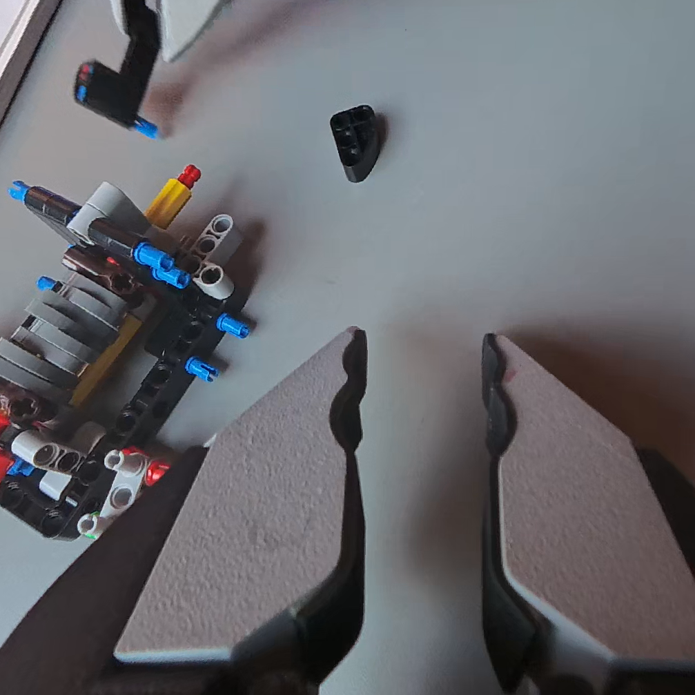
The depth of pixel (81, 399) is 17.9 centimeters.
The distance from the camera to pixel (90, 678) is 6.3 centimeters.
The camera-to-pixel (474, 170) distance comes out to 18.4 centimeters.
